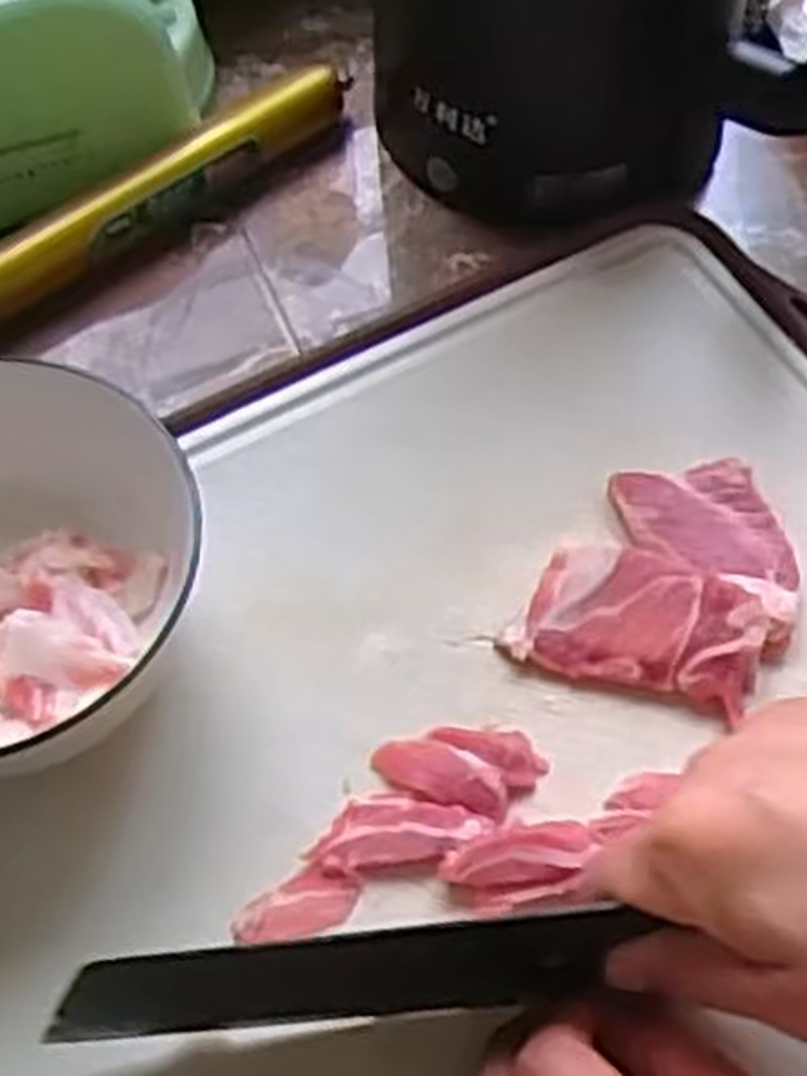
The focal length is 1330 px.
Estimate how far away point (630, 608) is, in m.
0.401
